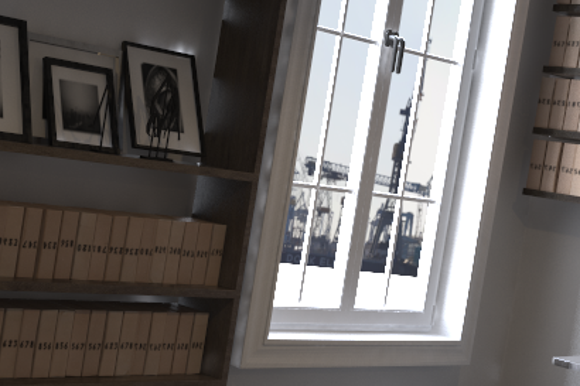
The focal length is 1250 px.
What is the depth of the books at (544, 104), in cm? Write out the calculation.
Endpoints: (549, 75), (540, 128)
Real size ≈ 23.9 cm
Size in pixels = √((549 - 540)² + (128 - 75)²) = 54 px
Distance from the camera = focal length × real size / size in pixels = 1250 × 23.9 / 54 = 553.2 cm
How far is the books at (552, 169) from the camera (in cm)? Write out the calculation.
Endpoints: (556, 140), (545, 192)
Real size ≈ 23.3 cm
Size in pixels = √((556 - 545)² + (192 - 140)²) = 53 px
Distance from the camera = focal length × real size / size in pixels = 1250 × 23.3 / 53 = 549.5 cm
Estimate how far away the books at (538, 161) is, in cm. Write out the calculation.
Endpoints: (541, 138), (532, 190)
Real size ≈ 23.3 cm
Size in pixels = √((541 - 532)² + (190 - 138)²) = 53 px
Distance from the camera = focal length × real size / size in pixels = 1250 × 23.3 / 53 = 549.5 cm
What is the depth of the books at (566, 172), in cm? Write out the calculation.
Endpoints: (570, 143), (562, 194)
Real size ≈ 22.7 cm
Size in pixels = √((570 - 562)² + (194 - 143)²) = 52 px
Distance from the camera = focal length × real size / size in pixels = 1250 × 22.7 / 52 = 545.7 cm
